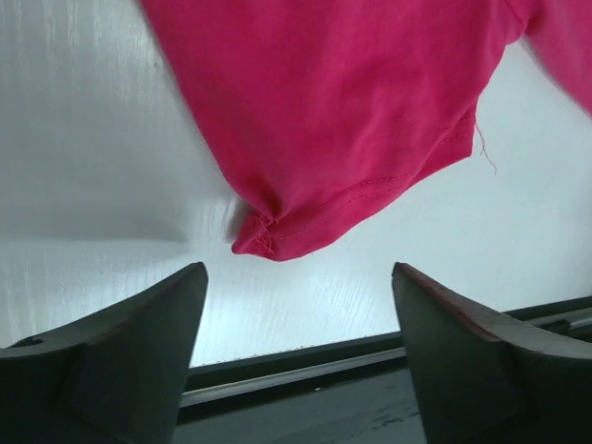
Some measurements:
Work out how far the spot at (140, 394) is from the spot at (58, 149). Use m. approx 0.083 m
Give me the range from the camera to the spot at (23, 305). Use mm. 138 mm from the camera.
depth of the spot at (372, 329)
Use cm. Maybe 25.0 cm.
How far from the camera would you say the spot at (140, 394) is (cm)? Roughly 9.0 cm from the viewpoint.
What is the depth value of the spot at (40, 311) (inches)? 5.6 in from the camera.
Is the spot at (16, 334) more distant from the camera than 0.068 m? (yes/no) Yes.
